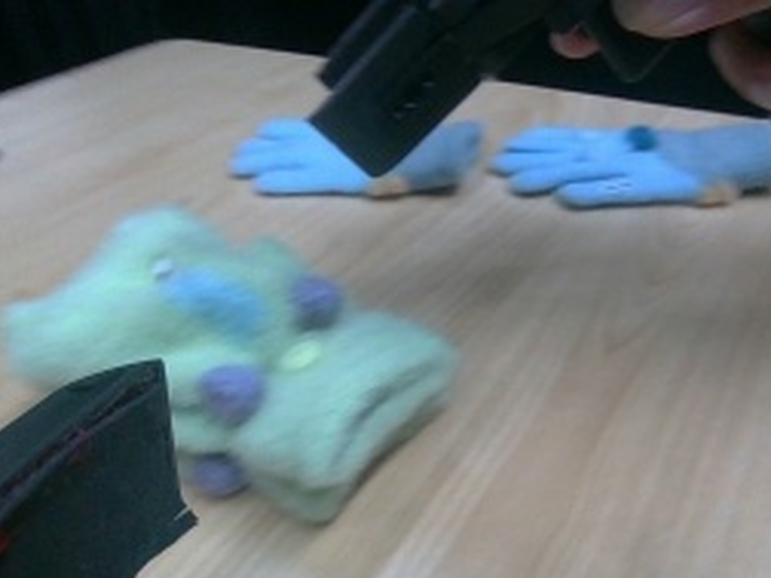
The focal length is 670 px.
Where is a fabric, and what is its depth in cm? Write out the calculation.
Position in the image: (310, 377)
Edge pixels: (79, 273), (386, 451)
Size in the image = sqrt((386 - 79)^2 + (451 - 273)^2) = 355 px
Actual size: about 9.8 cm
Depth = focal length * actual size / size in the image = 670 * 9.8 / 355 = 18.5 cm
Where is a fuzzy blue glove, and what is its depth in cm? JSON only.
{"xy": [631, 166], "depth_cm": 31.7}
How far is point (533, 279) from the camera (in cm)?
26.4
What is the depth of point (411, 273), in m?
0.27
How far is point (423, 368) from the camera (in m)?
0.19
